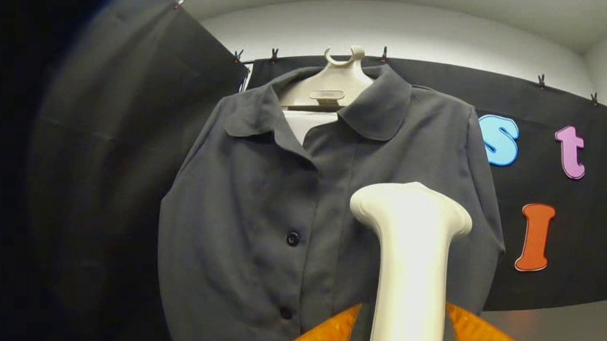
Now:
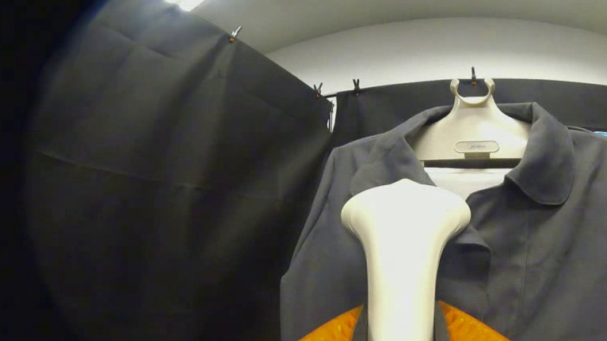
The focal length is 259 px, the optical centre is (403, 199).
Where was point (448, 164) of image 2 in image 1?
[305, 108]
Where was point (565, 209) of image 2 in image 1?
[390, 145]
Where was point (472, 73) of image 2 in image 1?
[384, 52]
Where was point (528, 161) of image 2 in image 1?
[357, 103]
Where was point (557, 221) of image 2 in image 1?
[381, 154]
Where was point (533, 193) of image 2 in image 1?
[360, 129]
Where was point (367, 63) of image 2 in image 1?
[291, 36]
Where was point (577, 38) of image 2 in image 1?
[507, 35]
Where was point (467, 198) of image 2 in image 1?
[307, 132]
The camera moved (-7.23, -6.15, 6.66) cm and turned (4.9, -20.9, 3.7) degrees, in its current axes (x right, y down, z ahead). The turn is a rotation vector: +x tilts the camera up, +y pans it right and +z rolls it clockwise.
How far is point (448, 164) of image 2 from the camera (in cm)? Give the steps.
In image 1: (305, 108)
Lens distortion: too large to triangulate
Estimated depth: about 30.0 cm
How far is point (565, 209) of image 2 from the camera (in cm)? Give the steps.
In image 1: (390, 145)
Lens distortion: too large to triangulate
Estimated depth: about 22.0 cm
